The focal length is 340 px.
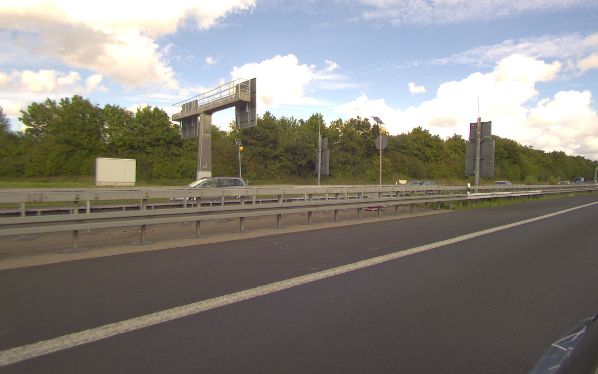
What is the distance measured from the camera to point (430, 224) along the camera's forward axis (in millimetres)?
11177

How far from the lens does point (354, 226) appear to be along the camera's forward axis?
34.2ft

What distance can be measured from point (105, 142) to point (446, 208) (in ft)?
168

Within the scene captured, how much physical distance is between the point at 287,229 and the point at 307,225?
117 centimetres

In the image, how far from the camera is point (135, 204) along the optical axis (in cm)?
965

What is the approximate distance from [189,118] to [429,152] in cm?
5655

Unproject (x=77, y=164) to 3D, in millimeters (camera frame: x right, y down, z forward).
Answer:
(-28258, -2810, 42163)

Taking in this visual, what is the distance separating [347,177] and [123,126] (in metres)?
36.1

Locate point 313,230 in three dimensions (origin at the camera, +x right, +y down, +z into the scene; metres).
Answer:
(0.41, 1.19, 9.61)

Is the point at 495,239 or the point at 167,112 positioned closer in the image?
the point at 495,239

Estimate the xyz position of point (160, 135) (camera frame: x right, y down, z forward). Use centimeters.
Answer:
(-1936, -690, 4622)

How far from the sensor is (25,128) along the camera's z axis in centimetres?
4436

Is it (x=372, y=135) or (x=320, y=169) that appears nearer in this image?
(x=320, y=169)

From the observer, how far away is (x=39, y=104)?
45.4 m

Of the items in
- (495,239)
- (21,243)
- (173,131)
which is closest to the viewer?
(21,243)

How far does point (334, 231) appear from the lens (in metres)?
9.50

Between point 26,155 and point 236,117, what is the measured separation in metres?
31.7

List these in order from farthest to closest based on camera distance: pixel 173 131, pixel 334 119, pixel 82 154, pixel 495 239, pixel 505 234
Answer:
1. pixel 334 119
2. pixel 173 131
3. pixel 82 154
4. pixel 505 234
5. pixel 495 239

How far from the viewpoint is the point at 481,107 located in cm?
2348

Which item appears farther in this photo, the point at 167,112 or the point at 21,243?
the point at 167,112

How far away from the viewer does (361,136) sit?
62.6m

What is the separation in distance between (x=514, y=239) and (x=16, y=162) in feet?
165

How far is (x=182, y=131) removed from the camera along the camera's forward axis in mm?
34957
